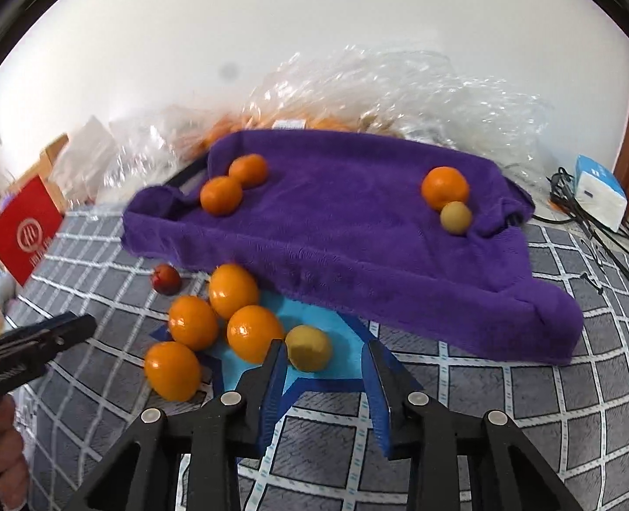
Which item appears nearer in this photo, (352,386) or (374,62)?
(352,386)

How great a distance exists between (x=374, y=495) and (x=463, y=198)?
217 millimetres

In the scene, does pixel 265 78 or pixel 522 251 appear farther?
pixel 265 78

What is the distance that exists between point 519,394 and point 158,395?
0.700ft

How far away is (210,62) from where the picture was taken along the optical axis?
387 millimetres

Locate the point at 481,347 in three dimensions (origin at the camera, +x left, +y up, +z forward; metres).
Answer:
(-0.096, -0.051, 0.127)

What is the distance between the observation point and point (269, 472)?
0.096 meters

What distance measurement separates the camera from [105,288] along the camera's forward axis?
195 millimetres

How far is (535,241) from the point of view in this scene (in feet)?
0.623

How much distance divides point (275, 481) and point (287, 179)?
264mm

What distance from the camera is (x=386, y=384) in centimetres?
7.5

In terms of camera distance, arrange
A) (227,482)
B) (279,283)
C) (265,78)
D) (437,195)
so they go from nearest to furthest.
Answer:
(227,482) < (279,283) < (437,195) < (265,78)

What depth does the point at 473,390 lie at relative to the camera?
115 mm

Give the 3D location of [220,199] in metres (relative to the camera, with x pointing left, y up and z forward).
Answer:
(0.083, 0.051, 0.227)

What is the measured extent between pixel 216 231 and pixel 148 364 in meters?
0.094

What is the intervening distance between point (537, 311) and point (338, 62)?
1.272 ft

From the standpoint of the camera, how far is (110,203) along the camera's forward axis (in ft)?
0.974

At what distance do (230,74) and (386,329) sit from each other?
497 mm

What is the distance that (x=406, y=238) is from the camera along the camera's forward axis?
196 millimetres

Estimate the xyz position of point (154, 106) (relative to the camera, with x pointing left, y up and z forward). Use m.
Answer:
(0.365, 0.350, 0.468)

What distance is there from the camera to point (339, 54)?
0.319m

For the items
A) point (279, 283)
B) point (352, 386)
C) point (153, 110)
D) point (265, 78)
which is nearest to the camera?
point (352, 386)

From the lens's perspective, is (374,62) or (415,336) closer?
(415,336)
